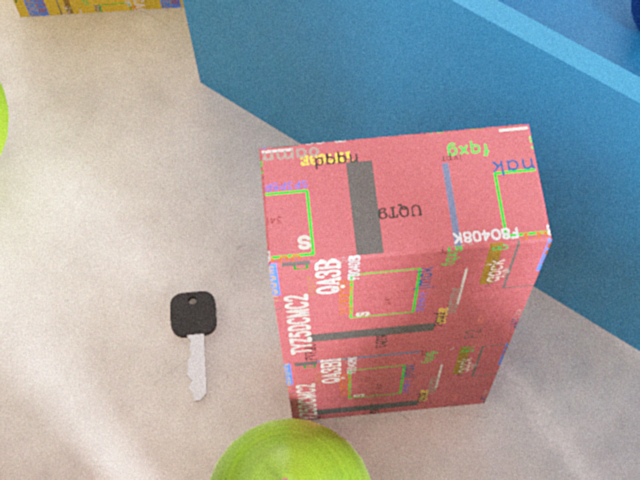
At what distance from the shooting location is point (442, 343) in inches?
16.16

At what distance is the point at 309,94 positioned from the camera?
1.637 ft

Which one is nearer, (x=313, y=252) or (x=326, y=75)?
(x=313, y=252)

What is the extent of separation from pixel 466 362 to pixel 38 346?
200mm

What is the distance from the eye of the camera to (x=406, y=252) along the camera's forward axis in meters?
0.33

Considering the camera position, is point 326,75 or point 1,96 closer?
point 326,75

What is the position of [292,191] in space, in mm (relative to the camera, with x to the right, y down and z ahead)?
(-8, -15, 340)

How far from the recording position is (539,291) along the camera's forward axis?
0.51 meters

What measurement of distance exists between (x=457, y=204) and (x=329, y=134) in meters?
0.19

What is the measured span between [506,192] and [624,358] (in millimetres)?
192

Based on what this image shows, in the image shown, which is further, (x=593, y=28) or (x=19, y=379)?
(x=593, y=28)

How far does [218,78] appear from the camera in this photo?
21.52 inches

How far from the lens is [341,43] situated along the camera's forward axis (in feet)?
1.46

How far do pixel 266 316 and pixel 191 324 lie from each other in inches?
1.36

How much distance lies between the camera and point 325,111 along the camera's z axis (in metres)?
0.50

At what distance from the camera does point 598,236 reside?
1.448 feet

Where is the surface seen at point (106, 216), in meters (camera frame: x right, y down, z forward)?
(-0.103, -0.011, 0.534)

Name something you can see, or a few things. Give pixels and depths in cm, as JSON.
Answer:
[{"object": "box", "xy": [400, 265], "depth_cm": 33.9}]
